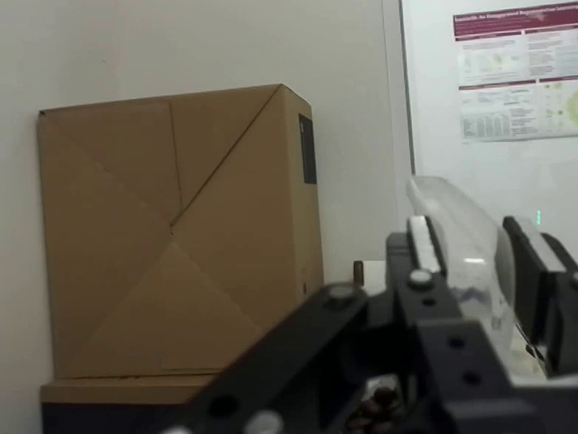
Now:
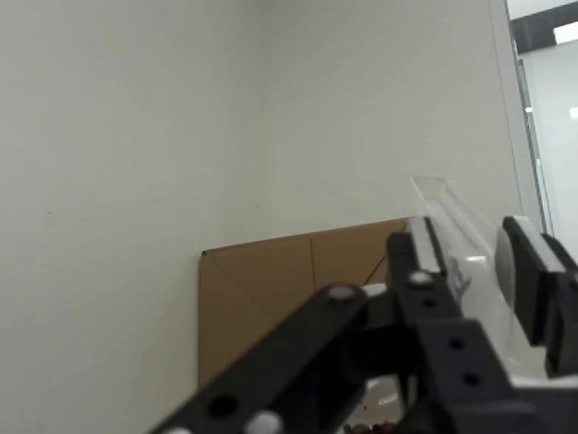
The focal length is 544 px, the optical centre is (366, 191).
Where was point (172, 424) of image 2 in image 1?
on the gripper
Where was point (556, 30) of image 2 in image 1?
out of view
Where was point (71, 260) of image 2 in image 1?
out of view
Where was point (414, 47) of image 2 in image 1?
out of view
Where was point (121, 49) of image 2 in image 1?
out of view
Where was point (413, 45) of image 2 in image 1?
out of view
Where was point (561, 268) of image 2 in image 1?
on the gripper
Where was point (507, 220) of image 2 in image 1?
on the gripper
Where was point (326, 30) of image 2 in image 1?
out of view
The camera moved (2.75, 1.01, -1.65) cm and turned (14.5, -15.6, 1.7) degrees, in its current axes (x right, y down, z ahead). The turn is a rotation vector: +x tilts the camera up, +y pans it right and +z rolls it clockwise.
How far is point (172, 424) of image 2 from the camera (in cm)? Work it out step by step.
Same point in image 1: it moves with the camera, so can't triangulate
Estimated depth ~ 8.6 cm
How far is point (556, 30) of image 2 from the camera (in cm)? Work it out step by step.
Same point in image 1: out of view, so can't triangulate
Estimated depth ~ 161.1 cm
